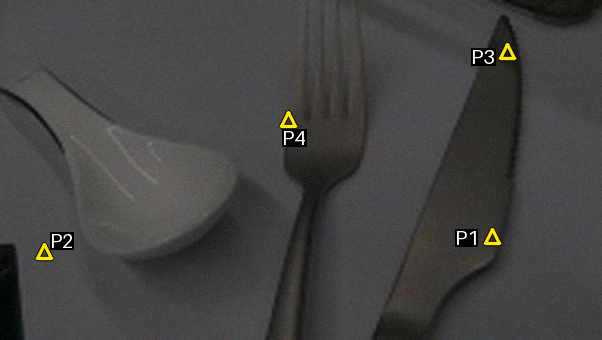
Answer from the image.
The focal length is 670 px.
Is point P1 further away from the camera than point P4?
no

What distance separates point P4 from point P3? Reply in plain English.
distance from point P4 to point P3 is roughly 0.071 metres

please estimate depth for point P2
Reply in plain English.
The distance between the camera and point P2 comes out to 0.191 metres.

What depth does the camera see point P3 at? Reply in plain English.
The range from the camera to point P3 is 0.213 metres.

